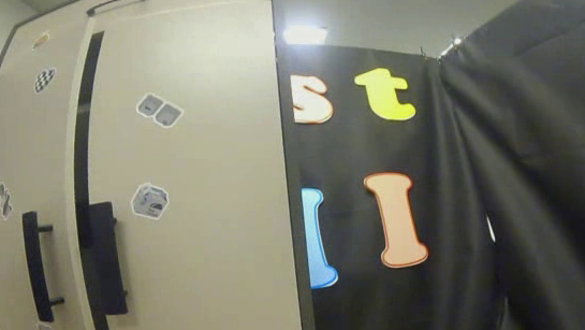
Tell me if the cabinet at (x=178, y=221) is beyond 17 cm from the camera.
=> yes
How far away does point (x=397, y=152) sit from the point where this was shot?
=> Around 1.036 m.
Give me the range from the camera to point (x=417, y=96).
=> About 1.181 m from the camera.
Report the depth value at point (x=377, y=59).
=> 1.257 m.
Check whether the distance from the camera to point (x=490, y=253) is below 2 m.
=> yes
